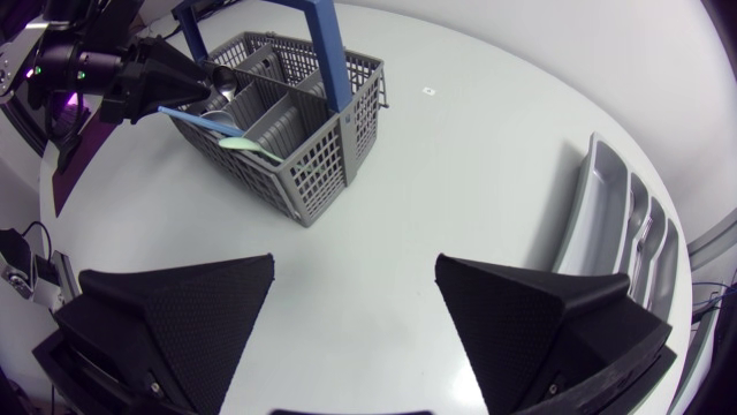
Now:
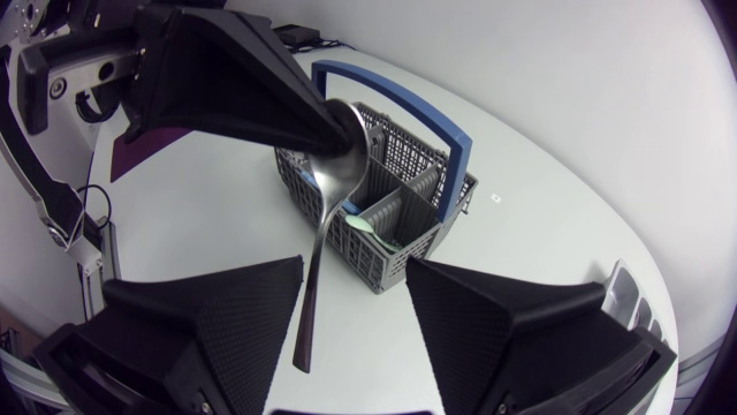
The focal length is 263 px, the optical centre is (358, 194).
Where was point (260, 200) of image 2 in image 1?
[176, 168]
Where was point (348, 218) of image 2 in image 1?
[222, 141]
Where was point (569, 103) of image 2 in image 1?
out of view
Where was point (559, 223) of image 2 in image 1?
[510, 105]
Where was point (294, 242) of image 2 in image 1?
[216, 197]
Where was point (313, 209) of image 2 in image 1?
[216, 155]
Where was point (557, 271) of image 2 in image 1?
[523, 156]
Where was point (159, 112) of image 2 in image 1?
moved
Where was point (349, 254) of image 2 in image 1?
[252, 186]
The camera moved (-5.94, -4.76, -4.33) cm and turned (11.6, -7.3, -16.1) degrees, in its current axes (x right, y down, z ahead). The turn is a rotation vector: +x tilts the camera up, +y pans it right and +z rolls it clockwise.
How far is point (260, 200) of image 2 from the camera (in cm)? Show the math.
Match in image 1: (176, 168)
Lens distortion: too large to triangulate
Depth ≈ 40.8 cm
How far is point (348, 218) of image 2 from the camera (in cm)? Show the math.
Match in image 1: (222, 141)
Lens distortion: too large to triangulate
Depth ≈ 23.7 cm
